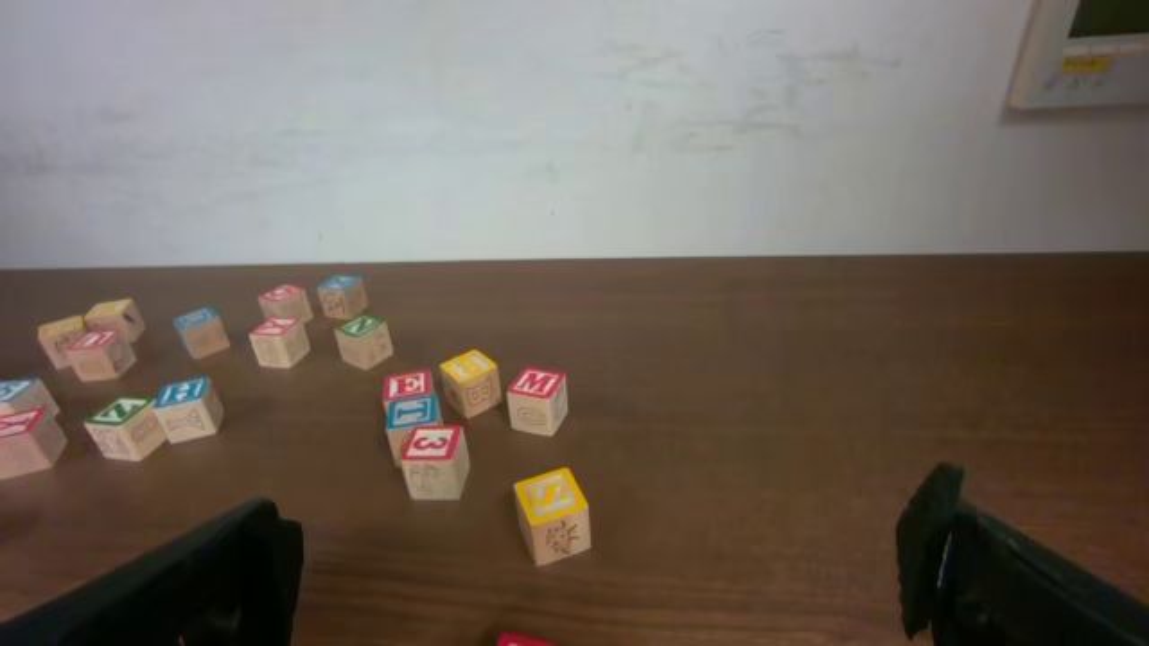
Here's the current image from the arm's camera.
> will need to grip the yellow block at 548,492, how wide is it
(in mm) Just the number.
29
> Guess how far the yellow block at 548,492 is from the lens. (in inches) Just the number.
11.6
